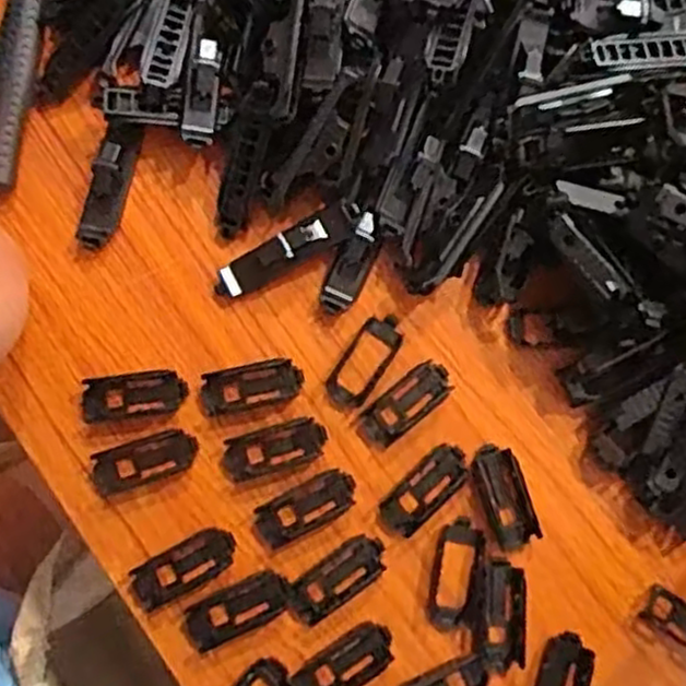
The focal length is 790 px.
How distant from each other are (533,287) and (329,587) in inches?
7.18

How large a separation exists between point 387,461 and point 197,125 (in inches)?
7.73

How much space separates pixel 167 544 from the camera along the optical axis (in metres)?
0.394

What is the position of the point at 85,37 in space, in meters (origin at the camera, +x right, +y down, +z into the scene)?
(-0.136, -0.161, 0.405)

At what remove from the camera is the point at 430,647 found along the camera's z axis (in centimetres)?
39.5

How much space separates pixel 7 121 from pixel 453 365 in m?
0.261

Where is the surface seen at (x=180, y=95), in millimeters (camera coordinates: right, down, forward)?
(-83, -127, 395)

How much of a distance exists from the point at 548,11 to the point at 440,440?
8.89 inches

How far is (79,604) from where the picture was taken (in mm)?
477

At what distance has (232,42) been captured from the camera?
39.4cm

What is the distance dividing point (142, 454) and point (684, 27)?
36.3 centimetres

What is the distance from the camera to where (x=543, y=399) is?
41.2 cm

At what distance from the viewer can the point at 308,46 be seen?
1.241 feet

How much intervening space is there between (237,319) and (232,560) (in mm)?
119

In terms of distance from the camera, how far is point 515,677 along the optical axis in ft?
1.302

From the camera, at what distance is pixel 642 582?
1.320ft

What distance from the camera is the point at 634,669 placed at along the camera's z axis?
0.398 meters

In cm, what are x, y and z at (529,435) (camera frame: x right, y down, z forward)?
(9.6, 4.7, 40.8)
